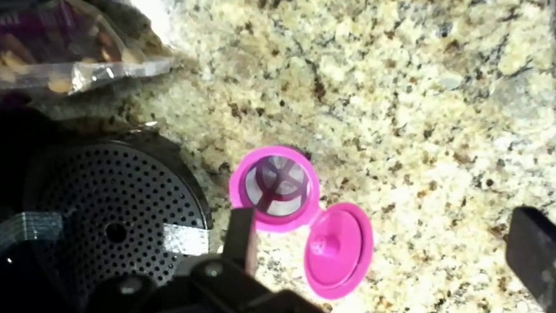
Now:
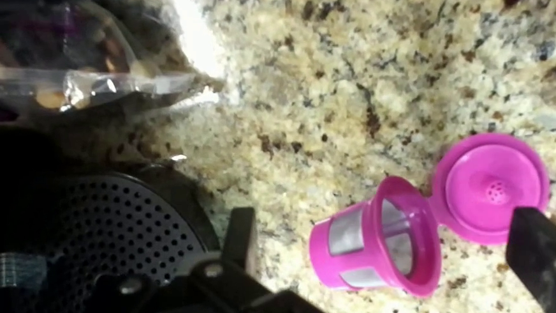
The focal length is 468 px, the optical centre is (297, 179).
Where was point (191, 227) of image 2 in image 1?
[182, 180]
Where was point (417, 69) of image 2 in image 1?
[351, 46]
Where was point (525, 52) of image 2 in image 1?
[431, 30]
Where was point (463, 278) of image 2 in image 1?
[393, 205]
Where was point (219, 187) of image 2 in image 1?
[198, 147]
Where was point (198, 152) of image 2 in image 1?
[179, 120]
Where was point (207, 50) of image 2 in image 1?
[180, 35]
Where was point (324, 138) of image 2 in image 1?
[281, 103]
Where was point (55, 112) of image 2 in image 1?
[62, 96]
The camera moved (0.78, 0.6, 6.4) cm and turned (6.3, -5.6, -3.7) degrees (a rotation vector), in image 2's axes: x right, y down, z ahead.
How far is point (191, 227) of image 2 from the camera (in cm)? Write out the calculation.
Same point in image 1: (182, 180)
Lens distortion: small
Corrected for the turn = (182, 180) rotated by (-6.3, 5.6, 3.7) degrees = (228, 225)
Shift in x = 228 − 191 = 37 px
Pixels from centre = 228 − 297 = -69 px
Depth = (focal length × move right − pixels from centre × move ahead) / shift = (468 × 0.78 − (-69) × 6.4) / 37 = (365.04 − (-441.6)) / 37 = 806.64 / 37 = 21.8 cm
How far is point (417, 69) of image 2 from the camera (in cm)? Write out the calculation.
Same point in image 1: (351, 46)
Lens distortion: small
Corrected for the turn = (351, 46) rotated by (-6.3, 5.6, 3.7) degrees = (403, 104)
Shift in y = 104 − 69 = 35 px
Pixels from centre = 104 − 179 = -75 px
Depth = (focal length × move down − pixels from centre × move ahead) / shift = (468 × 0.6 − (-75) × 6.4) / 35 = (280.8 − (-480)) / 35 = 760.8 / 35 = 21.7 cm
